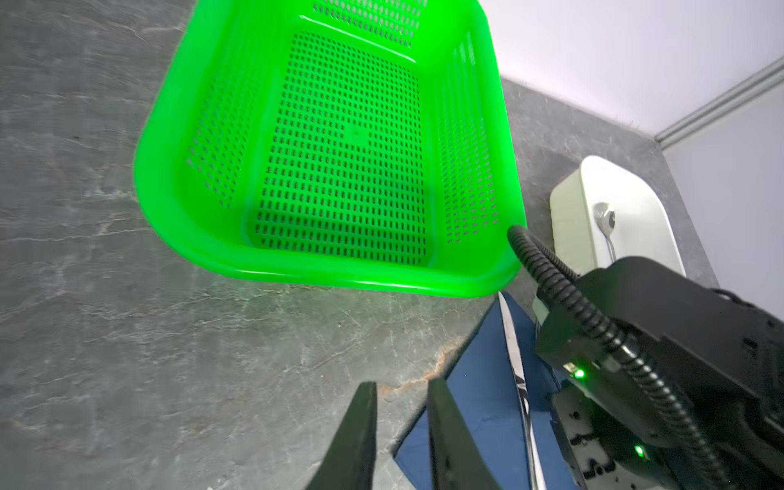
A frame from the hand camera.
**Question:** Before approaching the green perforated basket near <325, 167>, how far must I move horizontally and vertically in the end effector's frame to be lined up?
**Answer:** Left by 7.2 centimetres and up by 2.2 centimetres

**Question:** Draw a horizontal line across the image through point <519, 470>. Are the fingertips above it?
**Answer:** Yes

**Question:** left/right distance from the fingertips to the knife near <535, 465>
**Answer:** Right by 13.4 centimetres

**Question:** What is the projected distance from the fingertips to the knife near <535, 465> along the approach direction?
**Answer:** About 8.2 centimetres

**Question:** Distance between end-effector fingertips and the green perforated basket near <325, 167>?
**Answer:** About 24.3 centimetres

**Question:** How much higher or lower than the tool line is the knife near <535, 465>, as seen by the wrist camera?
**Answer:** Down by 20.9 centimetres

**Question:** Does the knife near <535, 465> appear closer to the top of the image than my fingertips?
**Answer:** No

